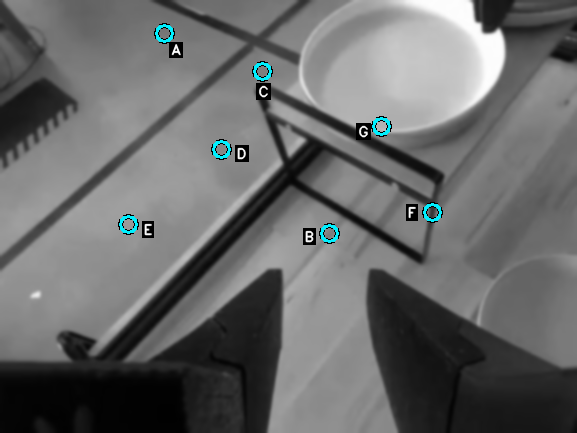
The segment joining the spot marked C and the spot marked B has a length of 175.3cm.
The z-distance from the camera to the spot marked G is 36.5cm.
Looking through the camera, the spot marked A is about 242.4cm away.
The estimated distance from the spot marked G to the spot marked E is 154.6cm.
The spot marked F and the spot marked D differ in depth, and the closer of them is the spot marked F.
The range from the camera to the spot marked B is 49.1cm.
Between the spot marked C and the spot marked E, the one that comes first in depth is the spot marked E.
